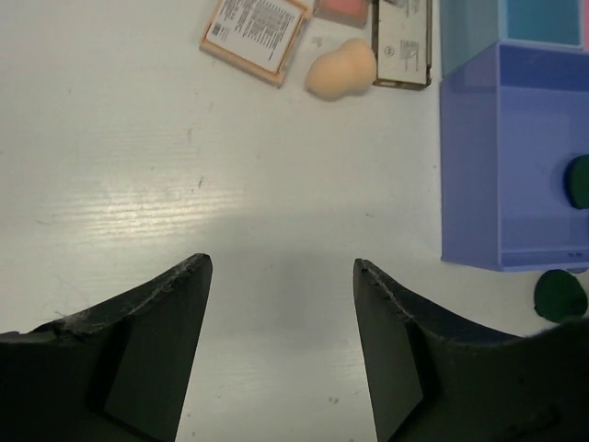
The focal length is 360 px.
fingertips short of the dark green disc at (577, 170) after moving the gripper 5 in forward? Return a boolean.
true
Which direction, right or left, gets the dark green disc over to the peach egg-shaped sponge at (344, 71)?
left
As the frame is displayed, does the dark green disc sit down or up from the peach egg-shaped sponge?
down
